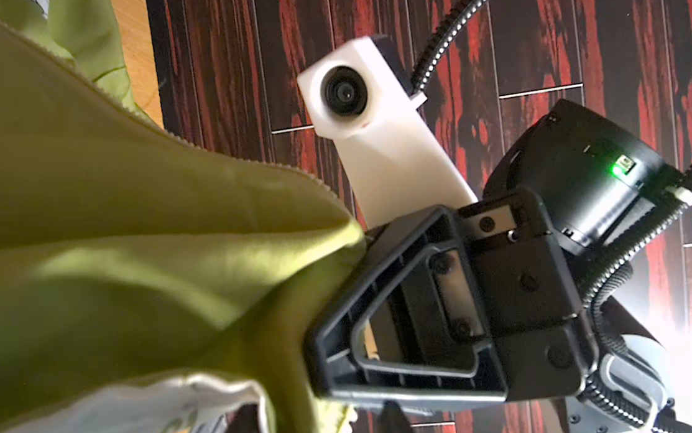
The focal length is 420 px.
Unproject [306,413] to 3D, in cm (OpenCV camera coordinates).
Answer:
(-1.0, 4.2, 10.0)

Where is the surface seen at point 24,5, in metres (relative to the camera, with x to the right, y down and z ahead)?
(-0.222, -0.136, 0.264)

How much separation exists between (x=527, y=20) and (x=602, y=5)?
99 millimetres

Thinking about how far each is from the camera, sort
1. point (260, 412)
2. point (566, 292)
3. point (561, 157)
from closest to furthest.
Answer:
1. point (260, 412)
2. point (566, 292)
3. point (561, 157)

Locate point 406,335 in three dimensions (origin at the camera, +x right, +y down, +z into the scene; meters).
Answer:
(0.022, 0.041, 0.161)

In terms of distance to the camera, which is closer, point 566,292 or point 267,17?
point 566,292

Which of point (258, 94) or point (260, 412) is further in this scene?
point (258, 94)

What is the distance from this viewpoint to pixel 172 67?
24.36 inches

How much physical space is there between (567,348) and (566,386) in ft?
0.037

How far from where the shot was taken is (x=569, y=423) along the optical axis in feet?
0.826

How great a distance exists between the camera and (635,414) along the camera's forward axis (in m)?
0.221

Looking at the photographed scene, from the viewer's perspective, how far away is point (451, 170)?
177 mm

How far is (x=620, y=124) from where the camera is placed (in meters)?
0.610

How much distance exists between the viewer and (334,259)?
0.134 metres

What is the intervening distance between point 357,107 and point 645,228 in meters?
0.135

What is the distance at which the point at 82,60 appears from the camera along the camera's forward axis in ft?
1.049

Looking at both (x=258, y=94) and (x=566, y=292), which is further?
(x=258, y=94)

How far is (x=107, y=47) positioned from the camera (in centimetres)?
34.3

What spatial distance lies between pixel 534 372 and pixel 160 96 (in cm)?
63.4

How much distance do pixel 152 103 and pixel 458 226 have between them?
513 mm

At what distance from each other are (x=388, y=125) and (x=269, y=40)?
506 millimetres

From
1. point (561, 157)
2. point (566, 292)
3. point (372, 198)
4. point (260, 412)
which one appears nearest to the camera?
point (260, 412)

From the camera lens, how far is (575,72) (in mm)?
603
